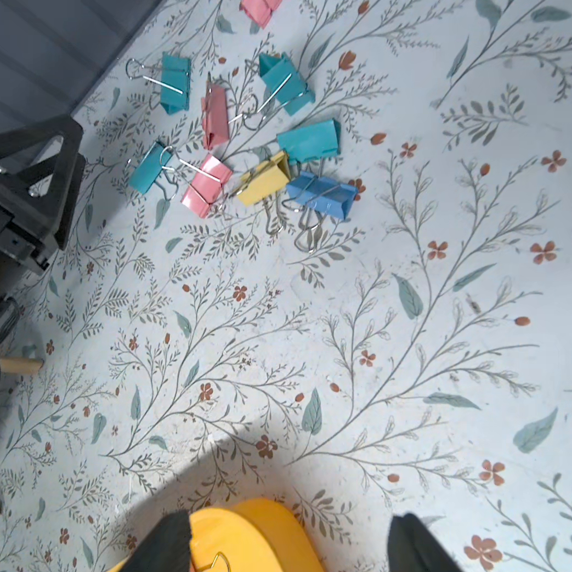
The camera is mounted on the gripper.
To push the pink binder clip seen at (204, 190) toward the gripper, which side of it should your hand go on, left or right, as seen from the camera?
Left

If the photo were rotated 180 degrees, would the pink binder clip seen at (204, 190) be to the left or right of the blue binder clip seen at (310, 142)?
Right

